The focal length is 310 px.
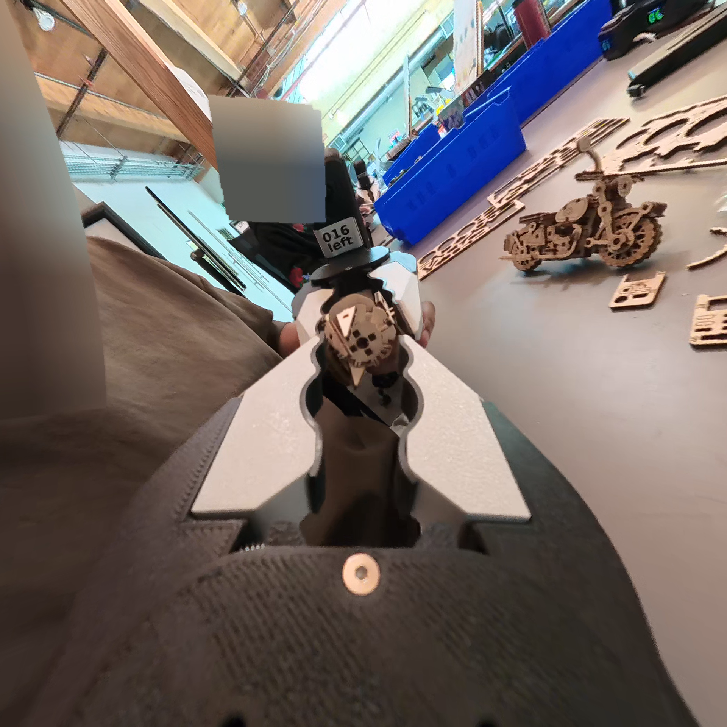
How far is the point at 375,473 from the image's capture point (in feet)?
0.766

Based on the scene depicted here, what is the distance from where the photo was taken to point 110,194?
3.539m

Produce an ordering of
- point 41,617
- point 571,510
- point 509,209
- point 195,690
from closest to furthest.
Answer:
point 195,690 < point 571,510 < point 41,617 < point 509,209

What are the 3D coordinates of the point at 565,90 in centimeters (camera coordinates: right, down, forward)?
(44.8, -60.6, 67.7)

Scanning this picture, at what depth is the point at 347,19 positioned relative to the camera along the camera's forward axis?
4.668 metres

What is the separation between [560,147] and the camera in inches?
17.94

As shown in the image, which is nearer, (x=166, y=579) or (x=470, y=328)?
(x=166, y=579)

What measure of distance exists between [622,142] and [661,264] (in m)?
0.250

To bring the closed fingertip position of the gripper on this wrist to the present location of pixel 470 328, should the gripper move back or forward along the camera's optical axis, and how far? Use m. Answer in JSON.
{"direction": "forward", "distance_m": 0.148}

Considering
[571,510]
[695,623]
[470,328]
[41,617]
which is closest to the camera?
[571,510]

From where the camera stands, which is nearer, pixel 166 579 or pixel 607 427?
pixel 166 579

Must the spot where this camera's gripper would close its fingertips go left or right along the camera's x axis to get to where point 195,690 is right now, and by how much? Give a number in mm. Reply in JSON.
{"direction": "left", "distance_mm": 21}

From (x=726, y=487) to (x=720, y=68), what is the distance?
465mm

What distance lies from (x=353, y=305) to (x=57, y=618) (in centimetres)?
18.4

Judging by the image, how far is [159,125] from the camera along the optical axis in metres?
3.829

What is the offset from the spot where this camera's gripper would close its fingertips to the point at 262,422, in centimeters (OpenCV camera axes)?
(-2.8, 3.1, -6.8)

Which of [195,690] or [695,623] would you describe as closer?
[195,690]

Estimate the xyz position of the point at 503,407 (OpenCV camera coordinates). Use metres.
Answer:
(0.095, 0.030, 0.207)

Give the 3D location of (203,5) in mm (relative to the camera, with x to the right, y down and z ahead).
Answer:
(-1797, -4031, 3434)

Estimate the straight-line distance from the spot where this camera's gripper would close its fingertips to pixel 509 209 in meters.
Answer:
0.405

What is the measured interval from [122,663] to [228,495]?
1.10 inches

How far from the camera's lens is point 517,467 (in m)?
0.072

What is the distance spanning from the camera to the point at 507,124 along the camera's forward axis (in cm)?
54.1

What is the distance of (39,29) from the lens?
2480mm

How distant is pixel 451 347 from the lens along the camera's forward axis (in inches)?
11.82

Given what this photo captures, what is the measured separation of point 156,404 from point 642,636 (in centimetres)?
24.6

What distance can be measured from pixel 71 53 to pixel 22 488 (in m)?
4.649
